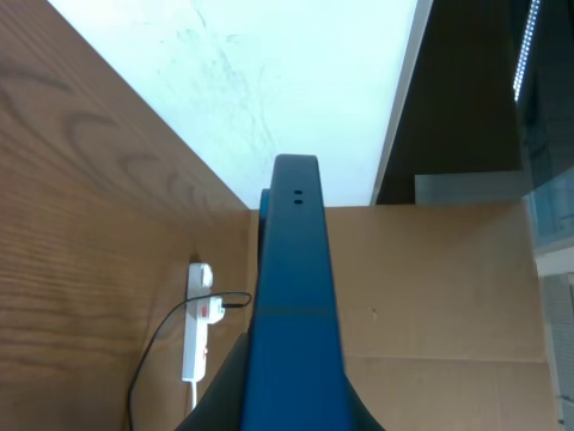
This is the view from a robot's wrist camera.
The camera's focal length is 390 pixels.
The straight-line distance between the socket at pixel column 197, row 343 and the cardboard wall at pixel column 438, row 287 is 641 mm.
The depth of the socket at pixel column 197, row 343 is 685 mm.
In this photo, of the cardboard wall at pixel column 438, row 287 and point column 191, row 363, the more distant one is the cardboard wall at pixel column 438, row 287.
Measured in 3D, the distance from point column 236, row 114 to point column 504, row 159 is 752 mm.
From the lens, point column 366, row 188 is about 976 mm away.
